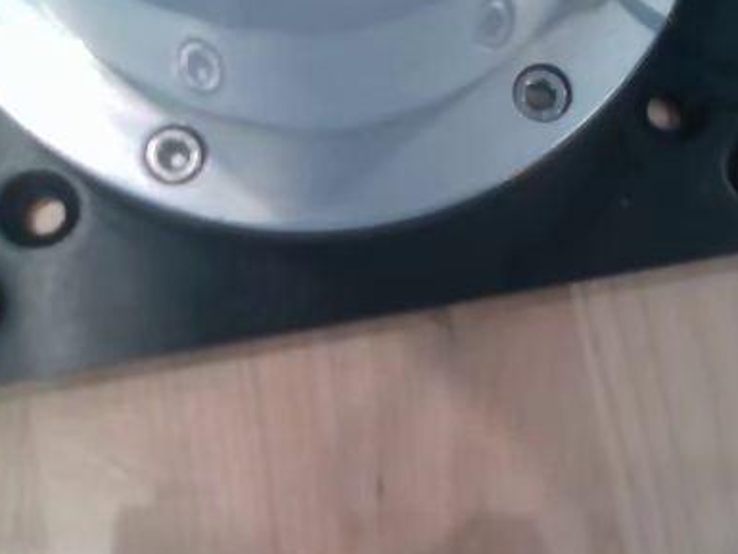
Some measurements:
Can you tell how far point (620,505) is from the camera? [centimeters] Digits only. 18.0
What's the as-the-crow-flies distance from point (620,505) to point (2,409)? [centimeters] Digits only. 9.6
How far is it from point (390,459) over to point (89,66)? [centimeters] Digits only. 7.4
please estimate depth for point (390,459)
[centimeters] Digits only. 18.1
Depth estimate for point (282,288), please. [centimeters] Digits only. 18.1
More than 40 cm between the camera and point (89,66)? nope
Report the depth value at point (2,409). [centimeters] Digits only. 18.2
